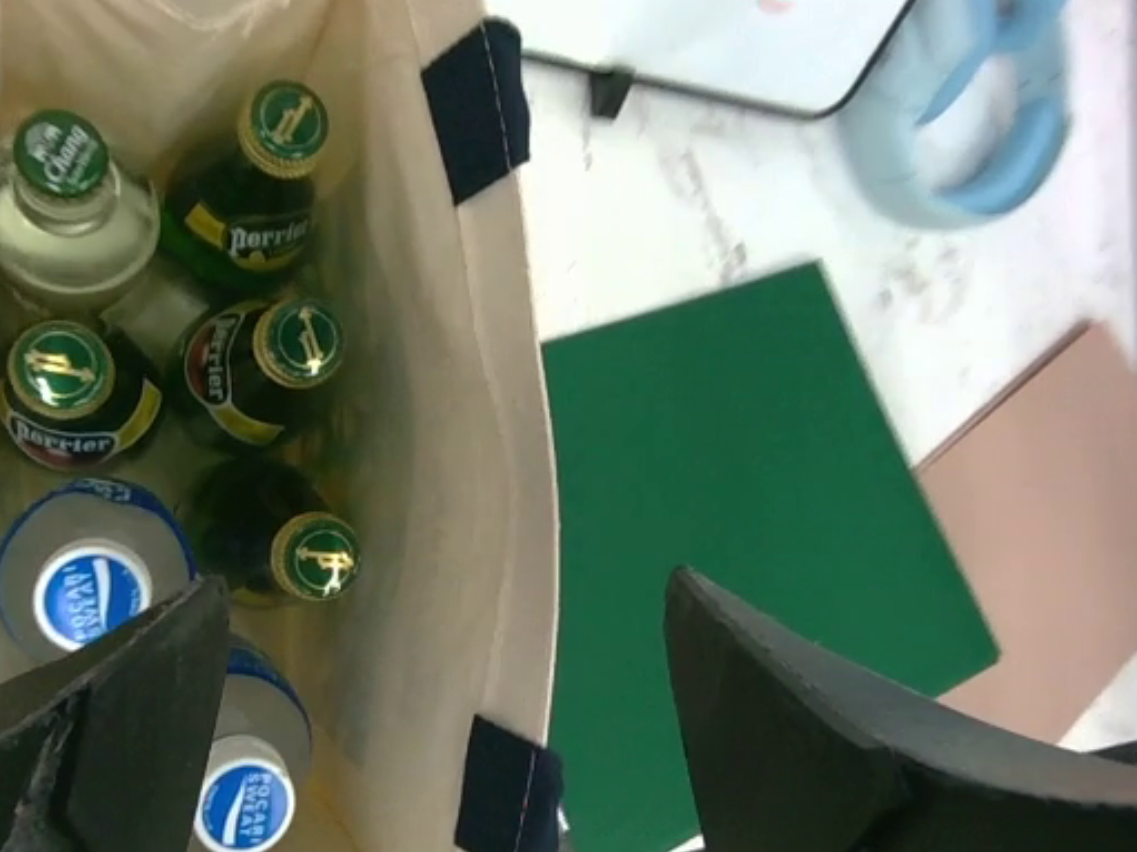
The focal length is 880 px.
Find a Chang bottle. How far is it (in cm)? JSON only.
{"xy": [67, 225], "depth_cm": 28.9}
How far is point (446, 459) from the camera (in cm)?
27.8
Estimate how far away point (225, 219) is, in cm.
32.3
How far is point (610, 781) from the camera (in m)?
0.46
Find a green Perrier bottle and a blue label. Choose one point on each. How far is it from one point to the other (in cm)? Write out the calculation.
Green Perrier bottle: pixel (250, 370), depth ~ 30.3 cm
Blue label: pixel (245, 804), depth ~ 25.0 cm
Offset in the image plane ~ 13.2 cm
Depth offset = 30.3 - 25.0 = 5.3 cm
Total distance = sqrt(offset in the image plane**2 + depth offset**2) = sqrt(13.2**2 + 5.3**2) = 14.2 cm
